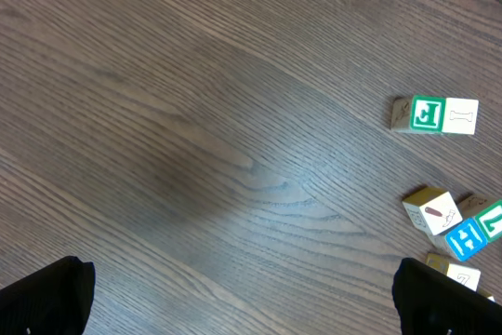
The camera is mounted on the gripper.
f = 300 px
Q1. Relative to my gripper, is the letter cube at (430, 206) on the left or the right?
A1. right

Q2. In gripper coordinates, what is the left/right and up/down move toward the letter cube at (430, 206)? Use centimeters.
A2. 17.9 right, 7.7 down

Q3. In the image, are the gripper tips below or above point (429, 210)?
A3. below

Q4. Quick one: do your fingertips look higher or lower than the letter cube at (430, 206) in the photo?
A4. lower

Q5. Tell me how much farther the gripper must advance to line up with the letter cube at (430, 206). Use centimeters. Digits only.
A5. 15.7

